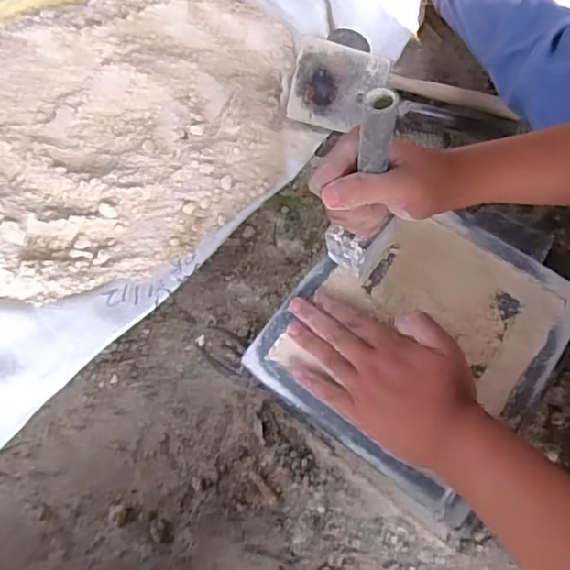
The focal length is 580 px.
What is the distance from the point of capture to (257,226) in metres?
0.752

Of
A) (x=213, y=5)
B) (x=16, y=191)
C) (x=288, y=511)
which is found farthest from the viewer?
(x=213, y=5)

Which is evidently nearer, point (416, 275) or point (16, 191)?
point (416, 275)

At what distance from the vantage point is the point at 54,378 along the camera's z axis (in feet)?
2.278

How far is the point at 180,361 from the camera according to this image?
2.325 ft

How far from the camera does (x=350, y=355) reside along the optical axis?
1.744 ft

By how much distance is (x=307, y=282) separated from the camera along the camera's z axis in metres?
0.577

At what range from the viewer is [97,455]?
27.36 inches

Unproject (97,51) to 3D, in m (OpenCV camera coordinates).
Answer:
(-0.251, -0.332, 0.837)

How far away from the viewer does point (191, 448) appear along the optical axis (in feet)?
2.222

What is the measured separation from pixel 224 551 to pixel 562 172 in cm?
49.4

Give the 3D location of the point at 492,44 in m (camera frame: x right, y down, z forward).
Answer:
(0.259, -0.301, 0.655)

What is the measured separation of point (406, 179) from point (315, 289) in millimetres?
201

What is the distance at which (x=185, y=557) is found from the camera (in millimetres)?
642

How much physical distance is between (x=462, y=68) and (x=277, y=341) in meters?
0.523

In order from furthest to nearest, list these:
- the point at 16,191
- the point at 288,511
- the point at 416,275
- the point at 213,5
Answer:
the point at 213,5
the point at 16,191
the point at 288,511
the point at 416,275

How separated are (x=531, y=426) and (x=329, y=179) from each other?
0.387 meters

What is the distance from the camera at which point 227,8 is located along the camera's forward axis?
2.809 ft

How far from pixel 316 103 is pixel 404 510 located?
49.0 centimetres

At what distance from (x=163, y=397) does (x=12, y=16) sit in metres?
0.613

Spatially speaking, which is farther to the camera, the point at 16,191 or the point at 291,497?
the point at 16,191

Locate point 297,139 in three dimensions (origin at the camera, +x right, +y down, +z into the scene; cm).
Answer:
(2.3, -20.0, 77.5)

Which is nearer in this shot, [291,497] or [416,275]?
[416,275]
